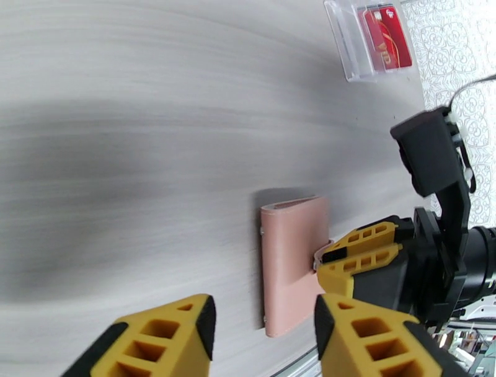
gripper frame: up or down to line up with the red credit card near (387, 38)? Up.
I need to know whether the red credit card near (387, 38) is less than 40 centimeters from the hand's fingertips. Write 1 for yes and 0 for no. 1
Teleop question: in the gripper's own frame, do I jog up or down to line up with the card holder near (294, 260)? Down.
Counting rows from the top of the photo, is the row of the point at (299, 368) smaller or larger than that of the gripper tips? Larger.
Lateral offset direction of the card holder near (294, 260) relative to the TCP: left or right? Right.
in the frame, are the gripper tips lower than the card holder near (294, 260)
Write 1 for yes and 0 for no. 1.
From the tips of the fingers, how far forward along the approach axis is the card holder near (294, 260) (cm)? 8.2 centimeters.
